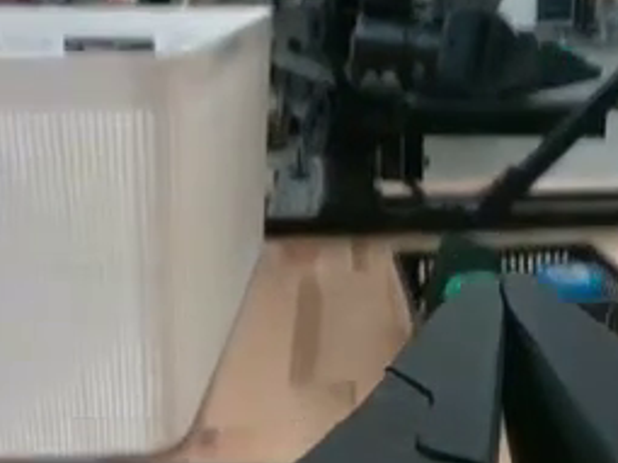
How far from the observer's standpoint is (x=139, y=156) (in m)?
0.396

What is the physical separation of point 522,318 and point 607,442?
26mm

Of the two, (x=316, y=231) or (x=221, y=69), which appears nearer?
(x=221, y=69)

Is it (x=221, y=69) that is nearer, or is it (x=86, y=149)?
(x=86, y=149)

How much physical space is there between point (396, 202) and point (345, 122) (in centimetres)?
11.9

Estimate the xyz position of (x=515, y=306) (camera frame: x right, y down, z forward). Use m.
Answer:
(0.024, 0.009, 0.091)

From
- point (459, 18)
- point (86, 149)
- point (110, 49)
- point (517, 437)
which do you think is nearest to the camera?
point (517, 437)

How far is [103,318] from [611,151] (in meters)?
0.670

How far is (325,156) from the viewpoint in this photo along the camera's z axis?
0.776 m

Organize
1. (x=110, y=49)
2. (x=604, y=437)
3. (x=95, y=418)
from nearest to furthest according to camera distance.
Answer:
(x=604, y=437), (x=95, y=418), (x=110, y=49)

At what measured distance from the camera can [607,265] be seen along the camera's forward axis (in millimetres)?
557

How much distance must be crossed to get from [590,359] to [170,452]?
42.7 centimetres

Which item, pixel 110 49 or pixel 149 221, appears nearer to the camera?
pixel 149 221

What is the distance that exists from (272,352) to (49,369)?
17.2cm

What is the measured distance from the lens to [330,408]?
1.649 feet

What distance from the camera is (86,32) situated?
0.732m

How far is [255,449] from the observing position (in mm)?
470

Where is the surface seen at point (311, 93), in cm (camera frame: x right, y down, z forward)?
(0.4, -13.5, 76.8)

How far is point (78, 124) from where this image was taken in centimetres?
38.9

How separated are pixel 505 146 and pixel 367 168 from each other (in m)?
0.392

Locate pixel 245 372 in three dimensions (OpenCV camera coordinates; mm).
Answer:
(-40, 94, 553)

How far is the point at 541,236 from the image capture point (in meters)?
0.785

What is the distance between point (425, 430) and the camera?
0.208 feet
